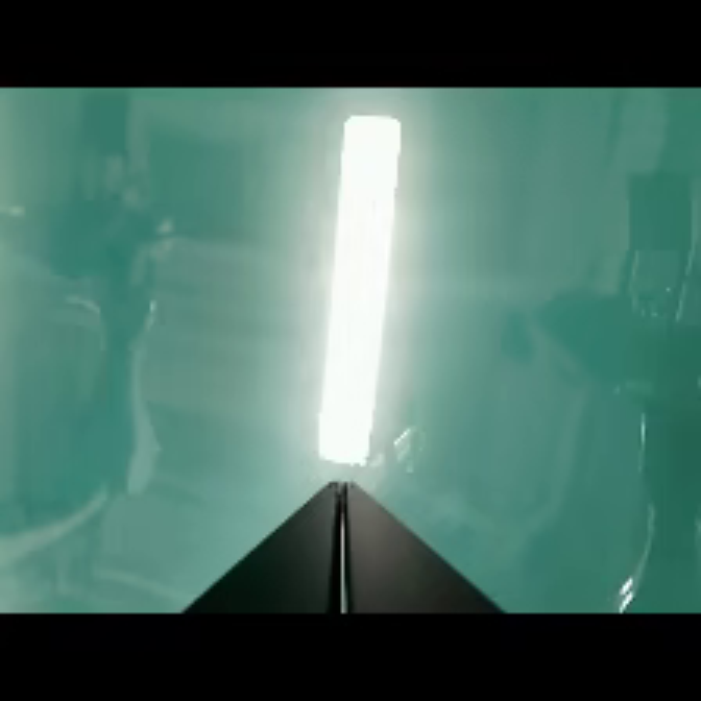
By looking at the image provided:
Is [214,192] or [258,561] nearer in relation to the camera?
[258,561]

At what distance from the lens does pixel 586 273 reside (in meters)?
0.271

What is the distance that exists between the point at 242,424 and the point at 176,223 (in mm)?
99

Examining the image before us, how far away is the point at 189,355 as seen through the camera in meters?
0.347

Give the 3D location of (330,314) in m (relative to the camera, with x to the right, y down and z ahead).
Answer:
(0.011, -0.033, 0.315)

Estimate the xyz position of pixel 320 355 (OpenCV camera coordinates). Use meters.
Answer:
(0.007, -0.015, 0.321)

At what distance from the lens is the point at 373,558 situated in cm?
13.0

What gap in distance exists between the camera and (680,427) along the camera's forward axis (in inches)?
10.70

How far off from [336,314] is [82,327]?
138mm

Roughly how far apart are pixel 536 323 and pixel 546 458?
0.182ft

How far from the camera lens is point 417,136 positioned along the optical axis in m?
0.283

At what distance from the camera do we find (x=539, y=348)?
0.284m

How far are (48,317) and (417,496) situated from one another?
0.689ft

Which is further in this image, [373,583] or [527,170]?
[527,170]

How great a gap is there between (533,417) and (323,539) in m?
0.183

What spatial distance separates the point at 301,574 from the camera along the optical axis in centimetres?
11.8

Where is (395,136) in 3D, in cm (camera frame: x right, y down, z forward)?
(3.6, -10.1, 28.6)

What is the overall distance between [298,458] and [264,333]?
0.061 meters

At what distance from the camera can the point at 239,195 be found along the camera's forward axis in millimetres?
318

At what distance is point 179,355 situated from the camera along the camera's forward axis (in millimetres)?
349

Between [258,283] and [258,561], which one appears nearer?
[258,561]
